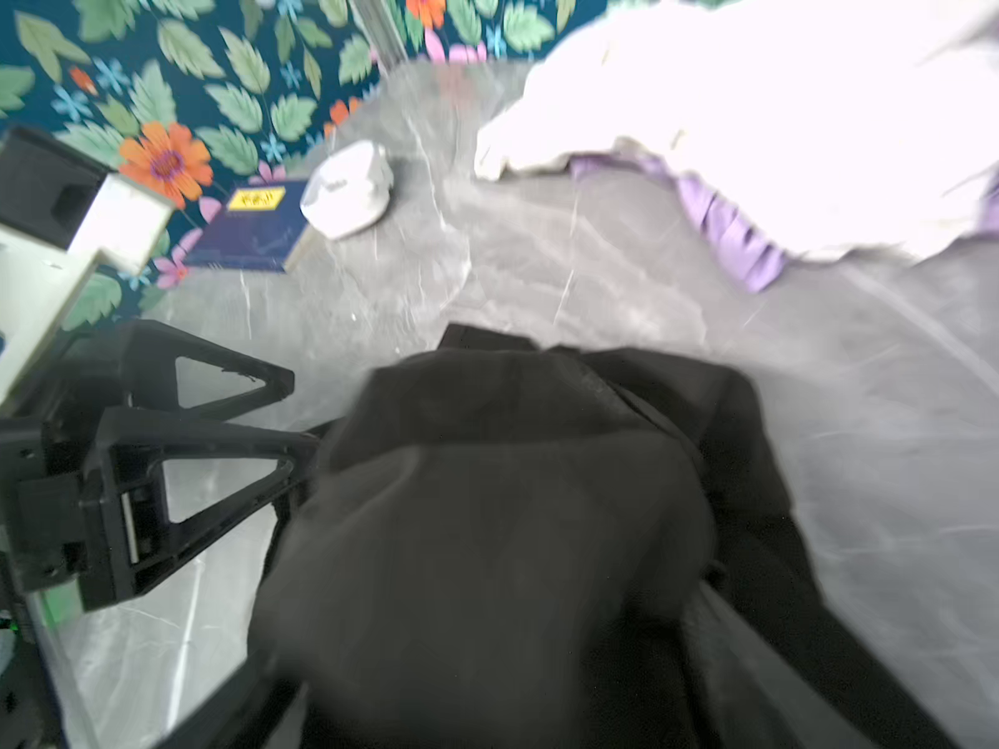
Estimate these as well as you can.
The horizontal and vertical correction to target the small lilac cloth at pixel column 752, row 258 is 6.1 inches to the right and 1.0 inches up.
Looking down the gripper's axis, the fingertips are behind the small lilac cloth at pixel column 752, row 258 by 7.8 inches.
